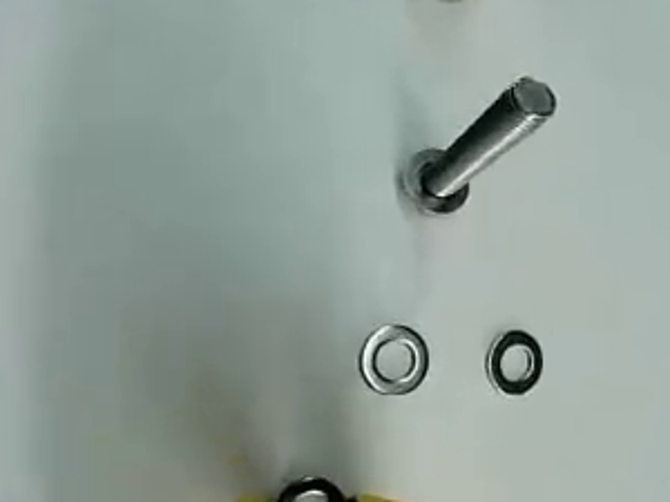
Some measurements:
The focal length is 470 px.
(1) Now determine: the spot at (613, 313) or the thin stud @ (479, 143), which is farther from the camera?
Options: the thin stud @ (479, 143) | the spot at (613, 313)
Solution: the spot at (613, 313)
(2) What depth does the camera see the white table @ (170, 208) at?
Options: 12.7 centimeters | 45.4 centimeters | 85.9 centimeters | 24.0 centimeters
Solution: 12.7 centimeters
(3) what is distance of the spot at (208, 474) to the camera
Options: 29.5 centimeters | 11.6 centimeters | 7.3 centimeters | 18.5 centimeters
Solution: 11.6 centimeters
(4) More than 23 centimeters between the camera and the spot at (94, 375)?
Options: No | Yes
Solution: No
